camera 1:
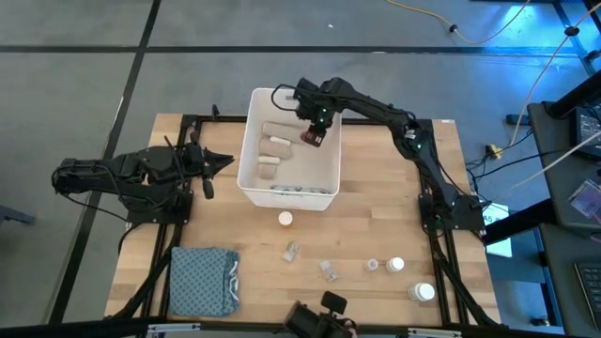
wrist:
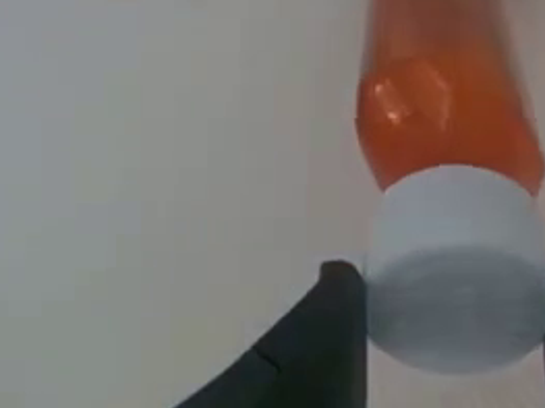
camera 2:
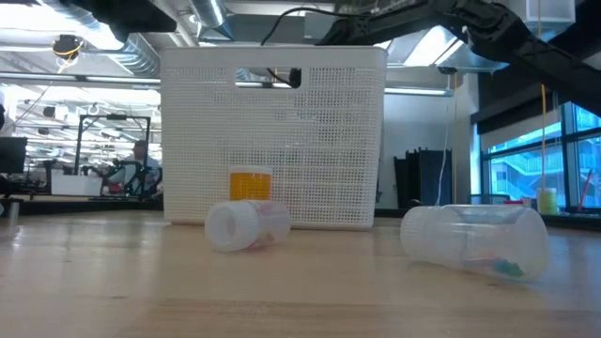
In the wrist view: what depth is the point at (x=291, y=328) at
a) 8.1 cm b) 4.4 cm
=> a) 8.1 cm
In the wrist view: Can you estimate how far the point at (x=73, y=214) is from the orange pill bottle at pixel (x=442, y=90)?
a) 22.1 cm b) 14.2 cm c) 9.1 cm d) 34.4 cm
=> b) 14.2 cm
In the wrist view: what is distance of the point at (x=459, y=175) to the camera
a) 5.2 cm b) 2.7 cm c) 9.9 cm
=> c) 9.9 cm
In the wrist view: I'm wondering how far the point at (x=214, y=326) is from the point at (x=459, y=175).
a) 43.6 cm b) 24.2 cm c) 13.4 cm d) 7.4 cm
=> c) 13.4 cm
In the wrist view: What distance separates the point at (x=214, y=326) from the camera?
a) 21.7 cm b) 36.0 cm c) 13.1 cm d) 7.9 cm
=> a) 21.7 cm
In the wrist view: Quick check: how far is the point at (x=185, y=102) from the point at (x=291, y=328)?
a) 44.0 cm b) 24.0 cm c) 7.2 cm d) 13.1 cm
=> d) 13.1 cm
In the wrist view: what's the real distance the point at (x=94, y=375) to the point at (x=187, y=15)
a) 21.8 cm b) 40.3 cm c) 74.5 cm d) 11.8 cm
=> d) 11.8 cm
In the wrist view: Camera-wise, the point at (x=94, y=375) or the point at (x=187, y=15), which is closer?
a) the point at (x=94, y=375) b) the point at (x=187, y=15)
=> b) the point at (x=187, y=15)
